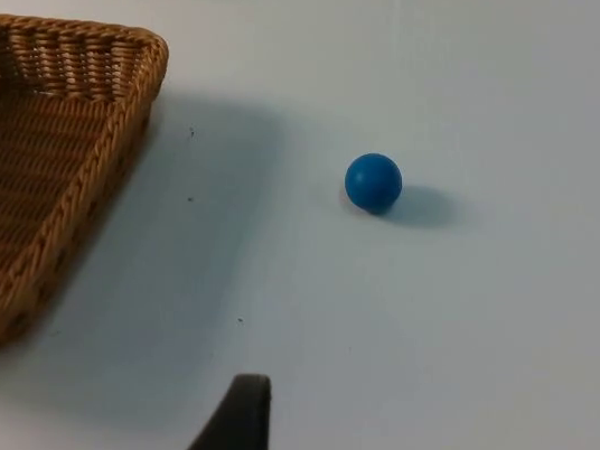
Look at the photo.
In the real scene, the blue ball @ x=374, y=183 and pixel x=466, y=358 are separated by 13.6 cm, point to point.
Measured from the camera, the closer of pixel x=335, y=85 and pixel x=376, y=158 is pixel x=376, y=158.
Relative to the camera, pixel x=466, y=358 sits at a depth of 43.1 cm.
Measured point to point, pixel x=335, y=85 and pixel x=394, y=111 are 6.0 cm apart.
